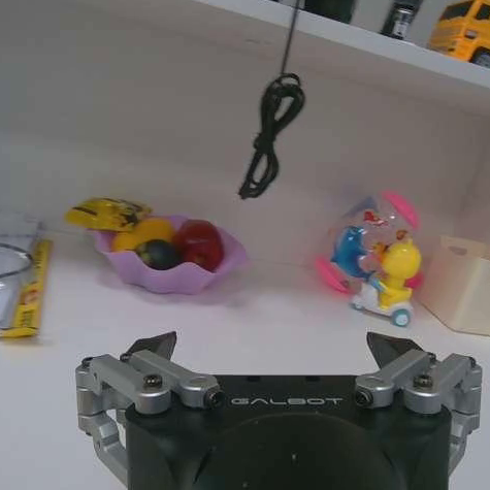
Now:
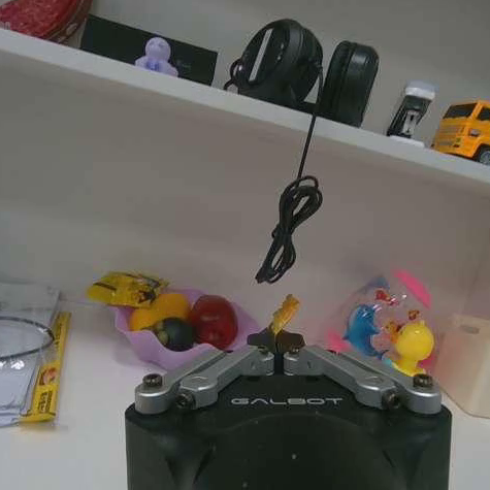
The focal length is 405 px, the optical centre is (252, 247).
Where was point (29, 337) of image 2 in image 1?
[7, 260]
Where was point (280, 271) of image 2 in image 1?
[263, 184]
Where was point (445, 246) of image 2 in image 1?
[435, 167]
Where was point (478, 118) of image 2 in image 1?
[475, 17]
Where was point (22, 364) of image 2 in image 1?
[1, 285]
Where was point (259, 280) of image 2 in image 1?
[243, 195]
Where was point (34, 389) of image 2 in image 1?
[15, 307]
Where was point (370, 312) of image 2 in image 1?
[358, 233]
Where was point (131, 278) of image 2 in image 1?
[112, 202]
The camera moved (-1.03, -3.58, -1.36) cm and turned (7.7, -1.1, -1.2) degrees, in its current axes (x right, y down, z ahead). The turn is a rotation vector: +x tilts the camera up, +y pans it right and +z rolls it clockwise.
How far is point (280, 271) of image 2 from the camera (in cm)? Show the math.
In image 1: (263, 184)
Lens distortion: small
Without the rotation = (263, 184) rotated by (-7.7, 1.1, 1.2) degrees = (271, 239)
Disparity in y = 239 - 271 = -32 px
Pixels from centre = 239 - 247 = -8 px
Depth = (focal length · move down - pixels from centre · move ahead) / disparity = (405 · (-3.58) - (-8) · (-1.36)) / (-32) = (-1449.9 - 10.88) / (-32) = -1460.78 / (-32) = 45.6 cm
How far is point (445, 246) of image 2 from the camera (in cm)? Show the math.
In image 1: (435, 167)
Lens distortion: small
Without the rotation = (435, 167) rotated by (-7.7, 1.1, 1.2) degrees = (442, 226)
Disparity in y = 226 - 246 = -20 px
Pixels from centre = 226 - 247 = -21 px
Depth = (focal length · move down - pixels from centre · move ahead) / disparity = (405 · (-3.58) - (-21) · (-1.36)) / (-20) = (-1449.9 - 28.56) / (-20) = -1478.46 / (-20) = 73.9 cm
